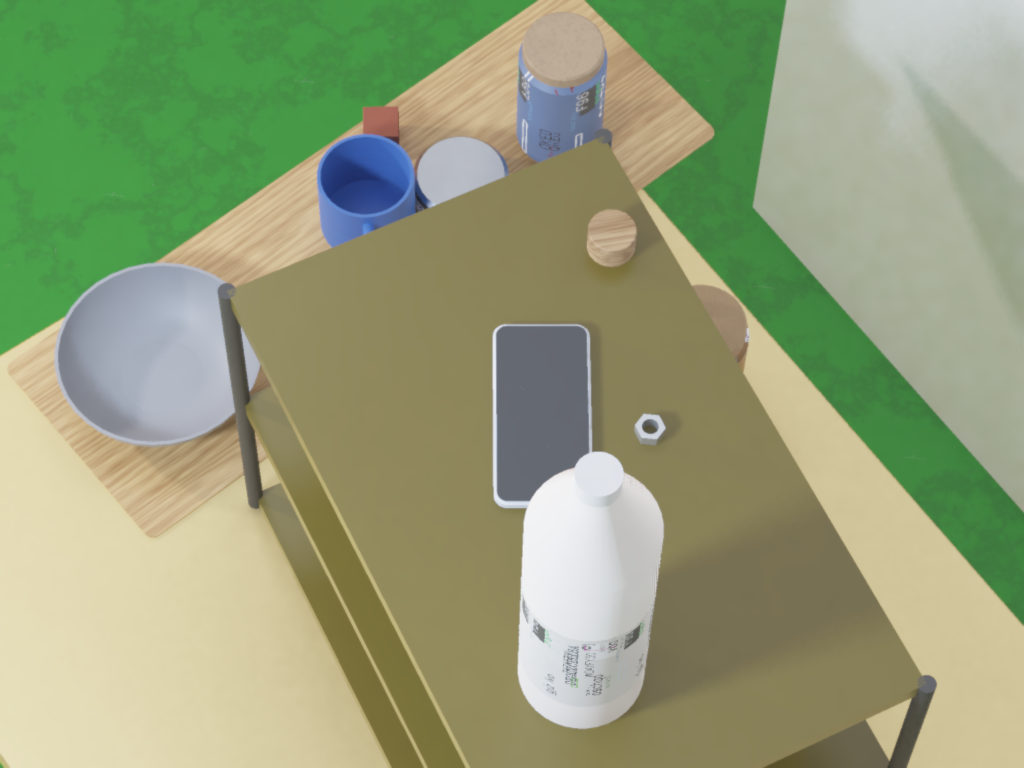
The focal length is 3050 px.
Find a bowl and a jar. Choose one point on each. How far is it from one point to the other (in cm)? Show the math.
Bowl: pixel (149, 356), depth ≈ 263.8 cm
Jar: pixel (560, 84), depth ≈ 261.7 cm
Difference across the image ≈ 42.4 cm
Depth difference = 263.8 − 261.7 = 2.1 cm
Total distance = √(difference across the image² + depth difference²) = √(42.4² + 2.1²) = 42.5 cm
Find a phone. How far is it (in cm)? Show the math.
Position in the image: (538, 406)
Opposite edges: (493, 416), (590, 416)
Size in the image = 590 − 493 = 97 px
Real size ≈ 7.0 cm
Depth = focal length × real size / size in the image = 3050 × 7.0 / 97 = 220.1 cm
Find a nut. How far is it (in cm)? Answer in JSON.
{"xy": [652, 422], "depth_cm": 220.8}
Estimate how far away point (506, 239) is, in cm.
228.3
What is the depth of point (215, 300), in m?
2.637
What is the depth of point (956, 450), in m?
3.343
